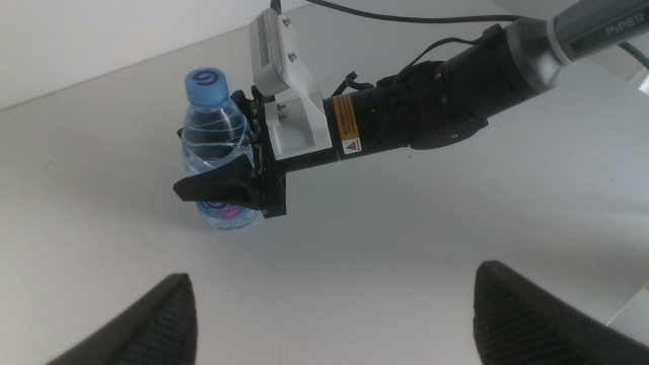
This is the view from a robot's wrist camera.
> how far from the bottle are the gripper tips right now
Roughly 289mm.
